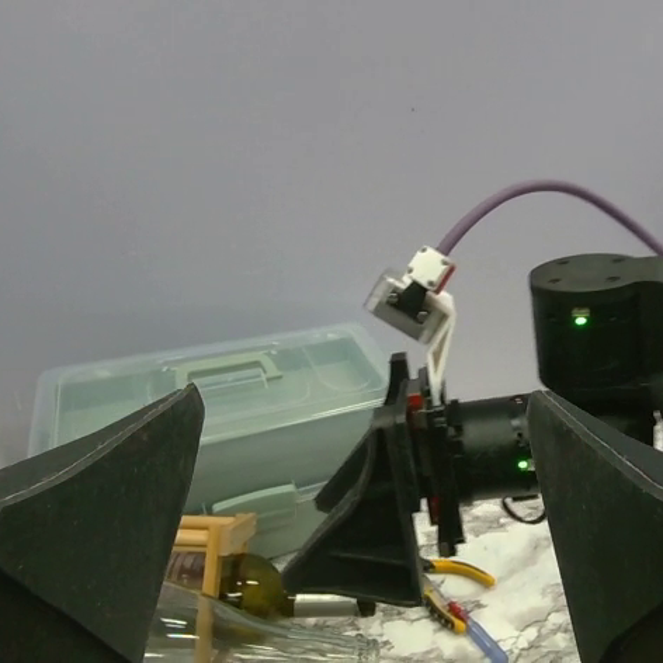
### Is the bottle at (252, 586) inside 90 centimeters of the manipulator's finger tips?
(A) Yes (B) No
A

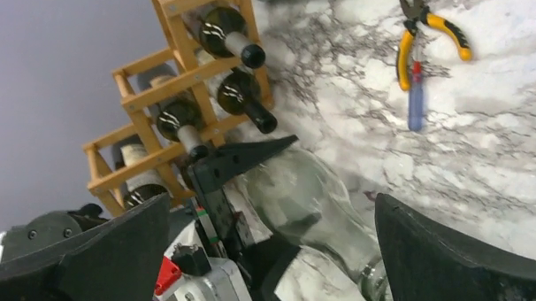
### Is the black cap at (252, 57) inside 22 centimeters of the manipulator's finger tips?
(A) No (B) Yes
A

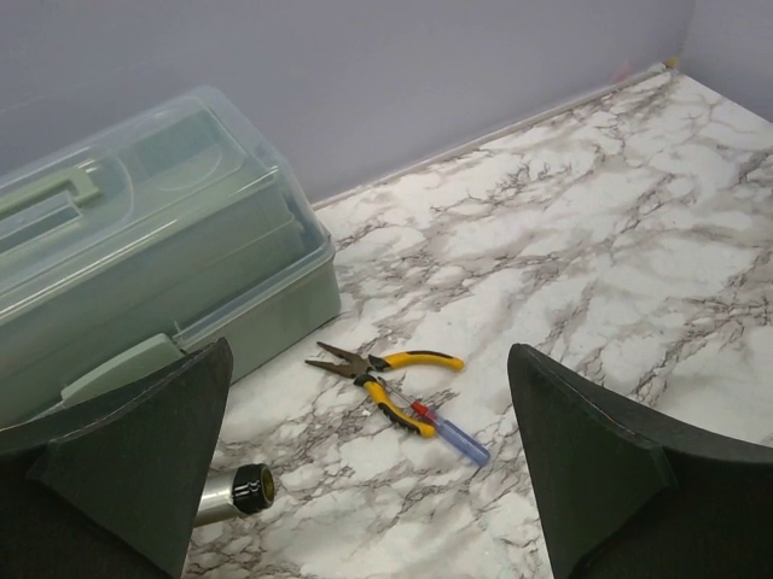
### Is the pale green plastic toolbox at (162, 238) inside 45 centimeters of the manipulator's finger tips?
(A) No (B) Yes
B

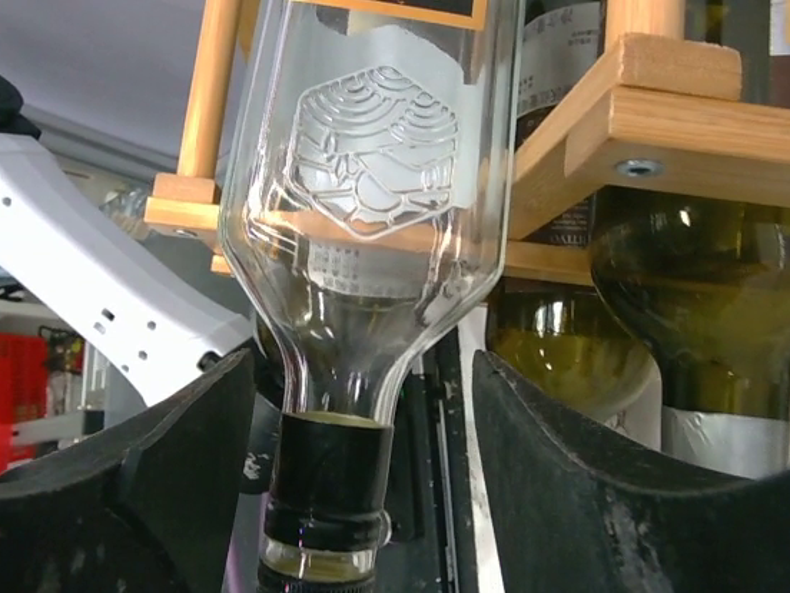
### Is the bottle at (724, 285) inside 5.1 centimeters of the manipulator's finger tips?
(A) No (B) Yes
A

